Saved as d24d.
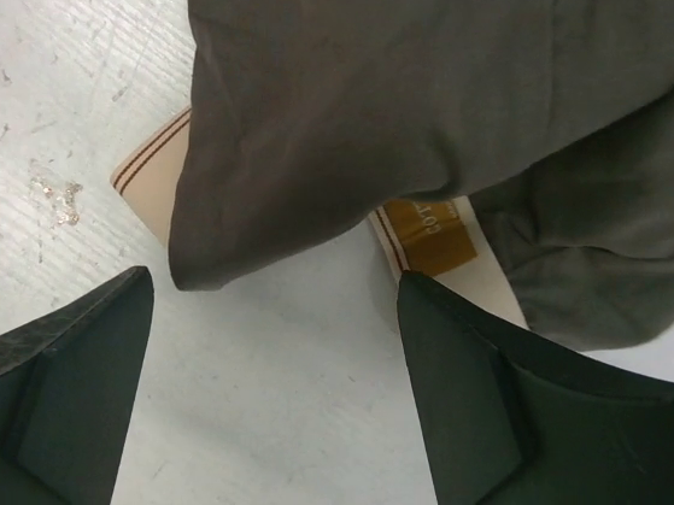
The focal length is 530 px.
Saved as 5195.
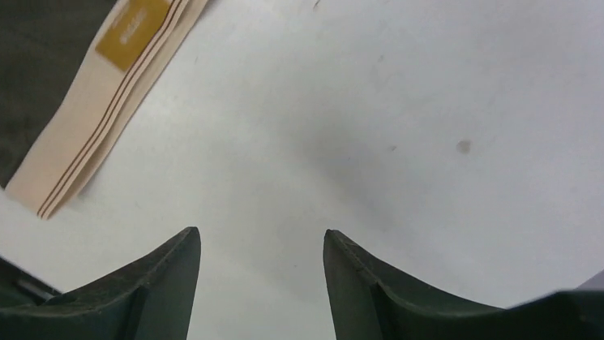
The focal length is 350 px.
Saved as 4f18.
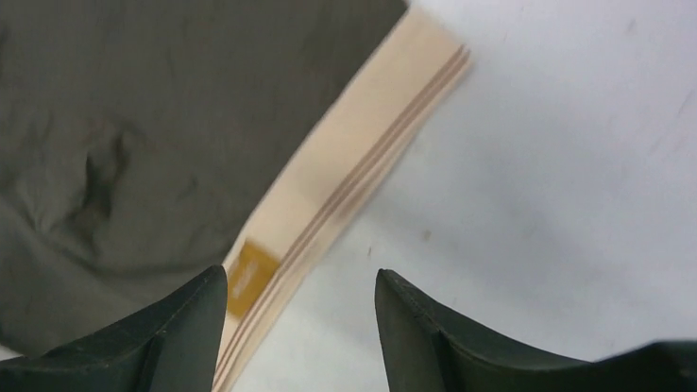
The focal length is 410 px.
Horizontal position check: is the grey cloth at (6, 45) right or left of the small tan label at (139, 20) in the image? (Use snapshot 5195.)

Left

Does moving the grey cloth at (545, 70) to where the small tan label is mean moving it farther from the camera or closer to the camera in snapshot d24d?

Farther

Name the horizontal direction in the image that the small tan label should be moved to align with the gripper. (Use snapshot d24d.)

Left

